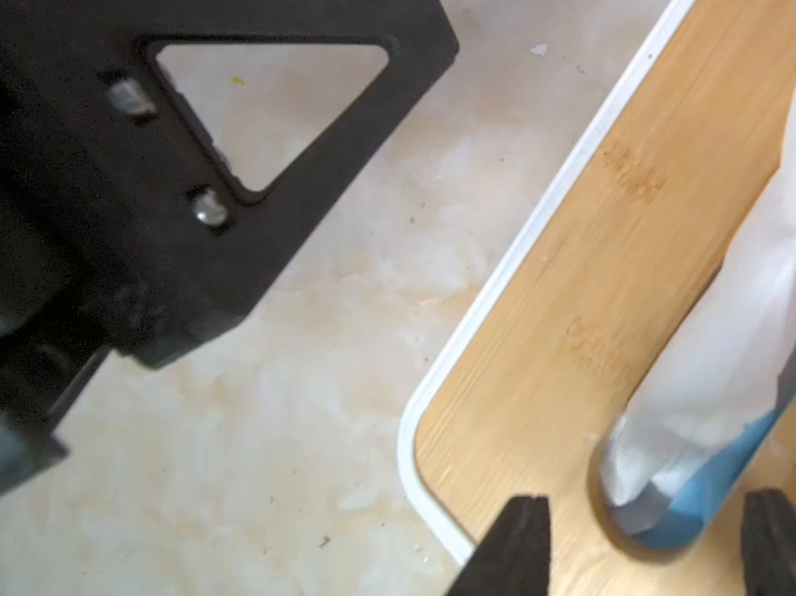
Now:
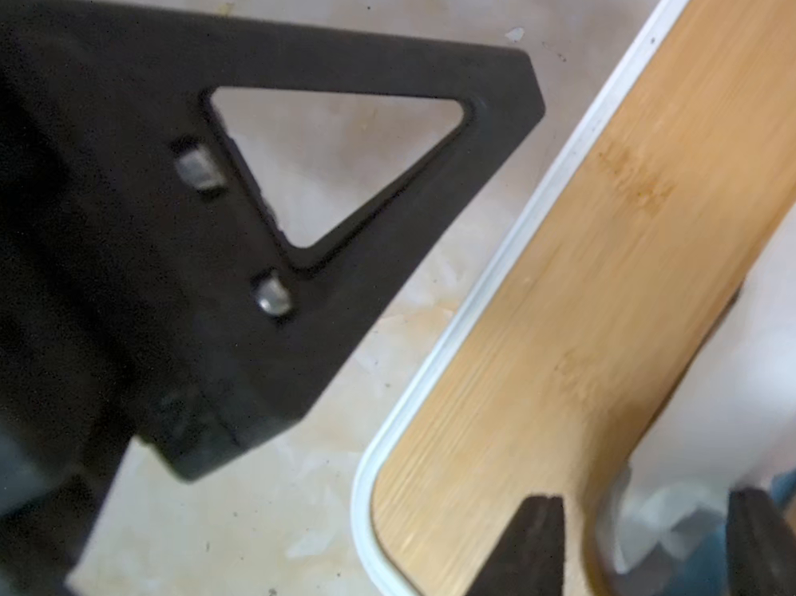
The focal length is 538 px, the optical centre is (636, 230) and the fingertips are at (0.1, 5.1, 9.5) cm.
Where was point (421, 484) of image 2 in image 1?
[456, 428]
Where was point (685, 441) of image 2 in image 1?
[670, 390]
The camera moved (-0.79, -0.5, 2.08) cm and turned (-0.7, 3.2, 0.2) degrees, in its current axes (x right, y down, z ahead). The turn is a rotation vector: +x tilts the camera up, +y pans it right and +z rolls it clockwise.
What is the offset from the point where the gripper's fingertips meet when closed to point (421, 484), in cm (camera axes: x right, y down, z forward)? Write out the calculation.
Match in image 1: (456, 428)
Lens distortion: small
With the camera's turn undone = (456, 428) rotated by (0.7, -3.2, -0.2) degrees = (424, 425)
Disparity in y = 425 - 484 = -59 px
Pixels from centre = 425 - 230 = 195 px
Depth = (focal length · move down - pixels from centre · move ahead) / disparity = (538 · (-0.5) - 195 · 2.08) / (-59) = (-269 - 405.6) / (-59) = -674.6 / (-59) = 11.4 cm
Right of the camera ≈ -4.6 cm
Down from the camera ≈ 5.0 cm
Offset = (right, down, depth) - fingertips = (-4.6, 5.0, 11.4) - (0.1, 5.1, 9.5) = (-4.7, -0.1, 1.9) cm
Between the fingers? no
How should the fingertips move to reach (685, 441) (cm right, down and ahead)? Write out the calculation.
Match in image 1: (670, 390)
Lens distortion: small
With the camera's turn undone = (670, 390) rotated by (0.7, -3.2, -0.2) degrees = (640, 382)
Disparity in y = 382 - 441 = -59 px
Pixels from centre = 382 - 230 = 152 px
Depth = (focal length · move down - pixels from centre · move ahead) / disparity = (538 · (-0.5) - 152 · 2.08) / (-59) = (-269 - 316.16) / (-59) = -585.16 / (-59) = 9.9 cm
Right of the camera ≈ 0.9 cm
Down from the camera ≈ 3.6 cm
Offset = (right, down, depth) - fingertips = (0.9, 3.6, 9.9) - (0.1, 5.1, 9.5) = (0.8, -1.5, 0.4) cm
Between the fingers? maybe
